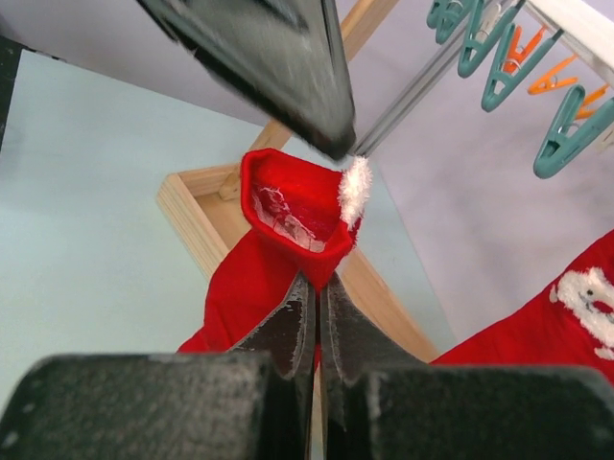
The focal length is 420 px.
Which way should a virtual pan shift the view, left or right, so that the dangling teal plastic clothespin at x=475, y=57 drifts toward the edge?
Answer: Left.
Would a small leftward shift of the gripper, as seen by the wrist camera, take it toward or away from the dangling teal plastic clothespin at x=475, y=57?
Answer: Away from.
